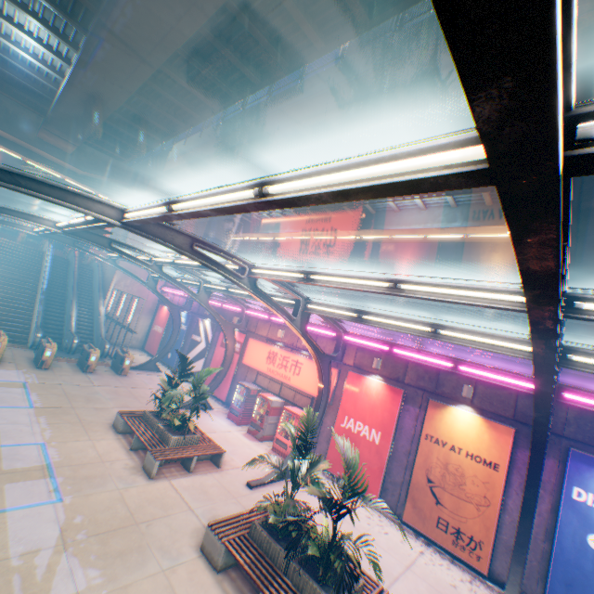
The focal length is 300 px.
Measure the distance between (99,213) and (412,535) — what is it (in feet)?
43.9

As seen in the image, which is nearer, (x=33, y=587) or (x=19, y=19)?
(x=33, y=587)

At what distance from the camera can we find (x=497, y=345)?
694 cm

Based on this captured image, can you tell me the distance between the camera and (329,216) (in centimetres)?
2370

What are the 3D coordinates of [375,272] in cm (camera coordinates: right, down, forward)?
(1039, -326, 3934)

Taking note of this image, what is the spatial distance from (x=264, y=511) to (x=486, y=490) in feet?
22.8

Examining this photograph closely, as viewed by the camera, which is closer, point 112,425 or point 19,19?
point 112,425

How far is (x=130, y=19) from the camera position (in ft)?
32.2

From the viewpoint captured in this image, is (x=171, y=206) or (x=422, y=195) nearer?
(x=171, y=206)

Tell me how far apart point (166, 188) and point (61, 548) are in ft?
92.0

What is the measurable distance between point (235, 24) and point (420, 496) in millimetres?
17956

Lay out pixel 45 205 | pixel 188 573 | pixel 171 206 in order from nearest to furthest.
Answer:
pixel 171 206, pixel 188 573, pixel 45 205

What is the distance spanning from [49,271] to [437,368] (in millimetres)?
28127

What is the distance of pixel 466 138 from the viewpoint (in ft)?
6.12

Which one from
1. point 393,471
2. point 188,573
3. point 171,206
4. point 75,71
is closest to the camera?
point 171,206

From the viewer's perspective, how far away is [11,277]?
856 inches

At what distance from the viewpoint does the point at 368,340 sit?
12.4 metres

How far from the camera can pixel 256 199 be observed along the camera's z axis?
3365 millimetres

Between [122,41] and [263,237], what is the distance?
1974cm

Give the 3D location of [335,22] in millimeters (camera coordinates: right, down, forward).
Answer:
(1265, -9011, 9758)

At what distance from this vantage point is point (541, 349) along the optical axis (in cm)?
444

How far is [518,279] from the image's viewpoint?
2866cm

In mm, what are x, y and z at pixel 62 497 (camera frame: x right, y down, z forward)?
(-5813, 4984, 7367)
